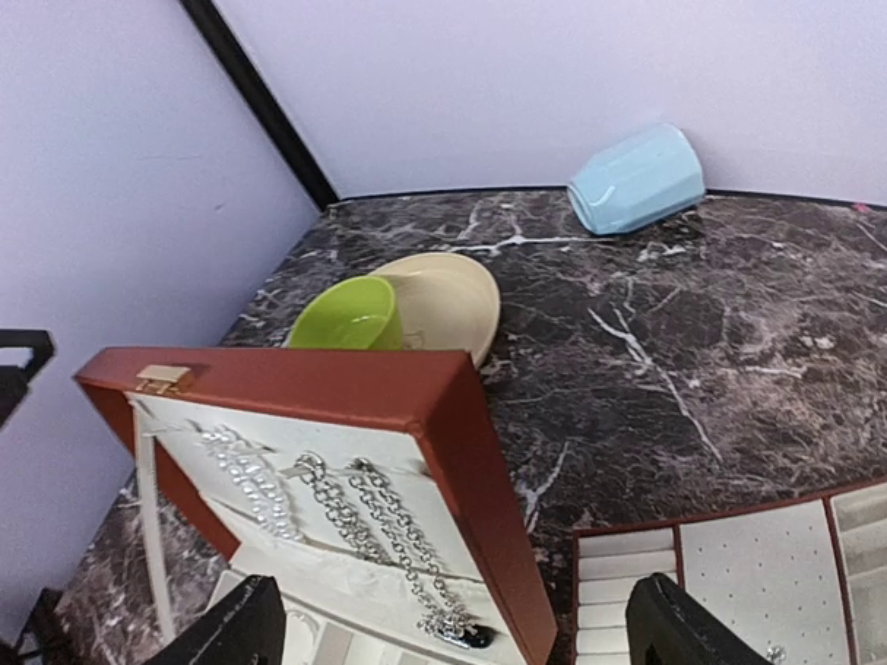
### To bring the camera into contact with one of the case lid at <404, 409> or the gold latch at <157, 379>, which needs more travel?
the gold latch

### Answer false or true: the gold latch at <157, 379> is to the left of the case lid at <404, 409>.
true

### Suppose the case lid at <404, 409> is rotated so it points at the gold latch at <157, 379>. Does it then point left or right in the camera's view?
left

